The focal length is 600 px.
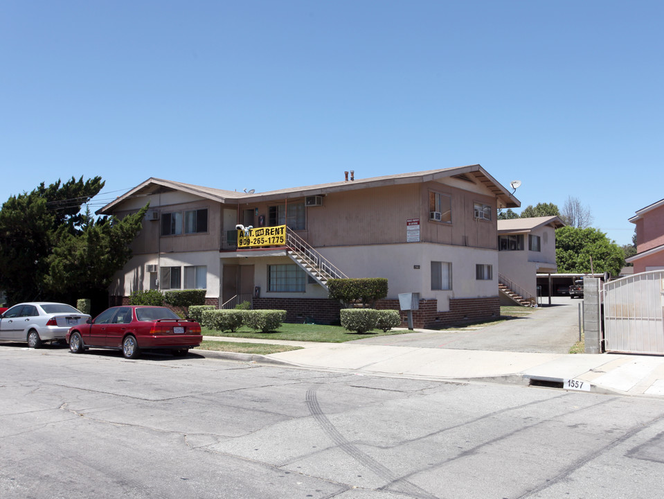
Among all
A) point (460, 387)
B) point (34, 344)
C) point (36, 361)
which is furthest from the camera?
point (34, 344)

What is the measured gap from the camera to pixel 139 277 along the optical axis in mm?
33438

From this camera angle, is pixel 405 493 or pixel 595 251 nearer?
pixel 405 493

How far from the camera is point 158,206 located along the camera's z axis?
3272cm

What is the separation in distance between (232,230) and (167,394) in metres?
20.4

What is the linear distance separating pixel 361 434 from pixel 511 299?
105 feet

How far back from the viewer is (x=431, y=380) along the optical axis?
12492mm

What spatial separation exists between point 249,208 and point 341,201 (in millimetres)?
5847

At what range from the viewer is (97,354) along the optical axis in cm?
1753

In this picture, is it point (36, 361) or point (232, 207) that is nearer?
point (36, 361)

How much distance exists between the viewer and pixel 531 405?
9469mm

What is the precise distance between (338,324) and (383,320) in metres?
4.90

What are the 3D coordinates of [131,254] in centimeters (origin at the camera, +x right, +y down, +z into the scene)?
(-1113, 29, 3344)

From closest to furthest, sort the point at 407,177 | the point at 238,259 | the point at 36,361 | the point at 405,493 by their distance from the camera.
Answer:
the point at 405,493
the point at 36,361
the point at 407,177
the point at 238,259

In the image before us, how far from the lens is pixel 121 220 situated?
1356 inches

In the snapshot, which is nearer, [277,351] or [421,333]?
[277,351]

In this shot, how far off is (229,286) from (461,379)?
64.7 ft

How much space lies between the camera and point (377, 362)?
14.9 m

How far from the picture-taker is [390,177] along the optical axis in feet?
84.3

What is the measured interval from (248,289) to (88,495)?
25647mm

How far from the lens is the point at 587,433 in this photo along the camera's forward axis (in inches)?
298

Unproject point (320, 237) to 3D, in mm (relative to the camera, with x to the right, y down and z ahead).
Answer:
(-540, -556, 27578)

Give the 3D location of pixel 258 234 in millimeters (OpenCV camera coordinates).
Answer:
(-3469, -704, 28422)
